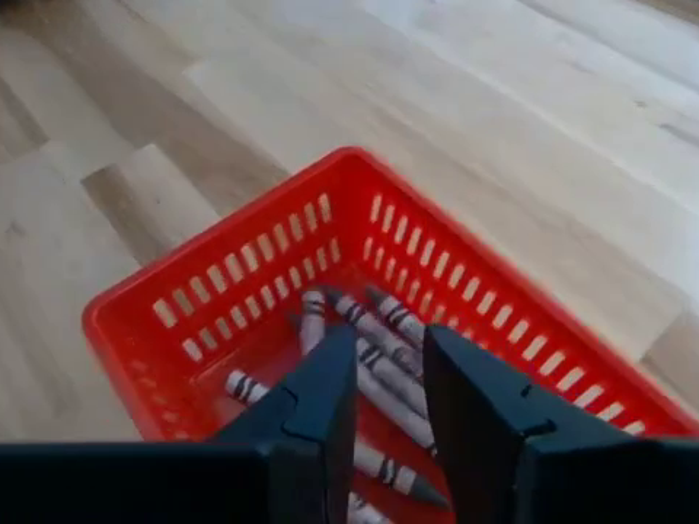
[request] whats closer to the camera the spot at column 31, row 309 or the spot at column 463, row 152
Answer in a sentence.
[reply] Depth-wise, of the spot at column 31, row 309 and the spot at column 463, row 152, the nearer is the spot at column 31, row 309.
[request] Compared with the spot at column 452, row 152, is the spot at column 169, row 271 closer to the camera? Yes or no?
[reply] yes
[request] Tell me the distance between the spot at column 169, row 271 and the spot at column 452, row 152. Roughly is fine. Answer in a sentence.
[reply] The spot at column 452, row 152 lies at a distance from the spot at column 169, row 271 of about 7 in.
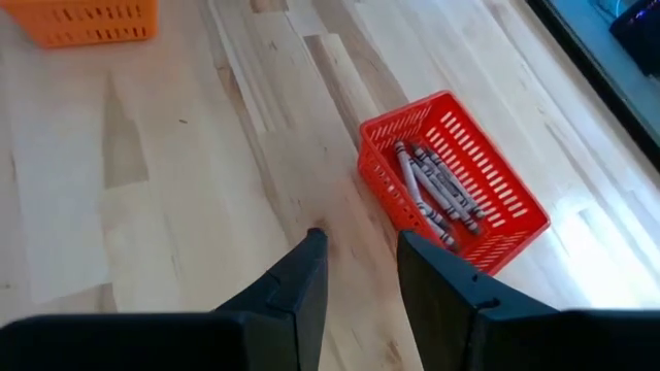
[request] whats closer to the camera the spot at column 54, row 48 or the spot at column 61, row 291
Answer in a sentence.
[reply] Depth-wise, of the spot at column 54, row 48 and the spot at column 61, row 291, the nearer is the spot at column 61, row 291.
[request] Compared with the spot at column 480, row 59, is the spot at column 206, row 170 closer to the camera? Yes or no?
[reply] yes
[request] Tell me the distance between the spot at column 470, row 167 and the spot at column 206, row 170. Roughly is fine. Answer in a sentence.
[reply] The spot at column 206, row 170 lies at a distance from the spot at column 470, row 167 of about 10 in.
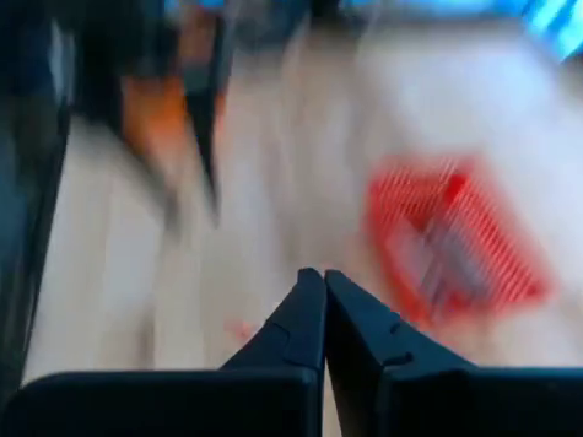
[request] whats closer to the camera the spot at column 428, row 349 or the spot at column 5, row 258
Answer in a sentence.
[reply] Depth-wise, of the spot at column 428, row 349 and the spot at column 5, row 258, the nearer is the spot at column 428, row 349.
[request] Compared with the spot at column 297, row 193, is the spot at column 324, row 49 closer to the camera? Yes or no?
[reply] no
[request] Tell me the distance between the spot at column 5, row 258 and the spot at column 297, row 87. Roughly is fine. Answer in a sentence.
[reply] The spot at column 297, row 87 lies at a distance from the spot at column 5, row 258 of about 14 in.
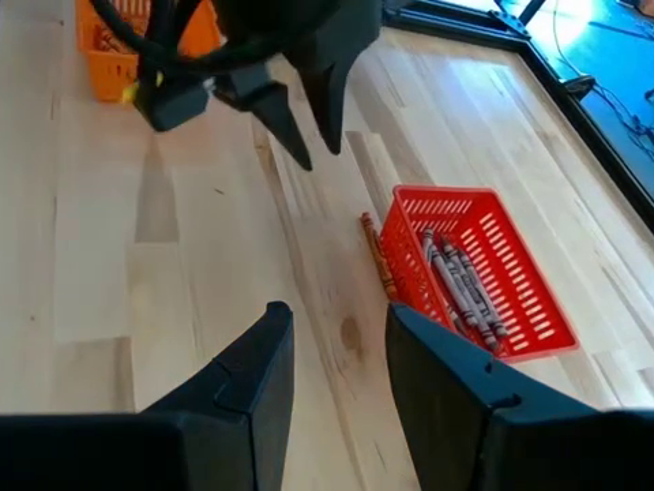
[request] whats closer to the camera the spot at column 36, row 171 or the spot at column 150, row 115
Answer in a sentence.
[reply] Depth-wise, of the spot at column 36, row 171 and the spot at column 150, row 115, the nearer is the spot at column 150, row 115.
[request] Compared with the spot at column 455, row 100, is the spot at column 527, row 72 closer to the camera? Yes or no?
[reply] no
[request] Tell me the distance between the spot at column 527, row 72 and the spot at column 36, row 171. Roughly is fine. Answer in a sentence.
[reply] The spot at column 36, row 171 lies at a distance from the spot at column 527, row 72 of about 28 in.
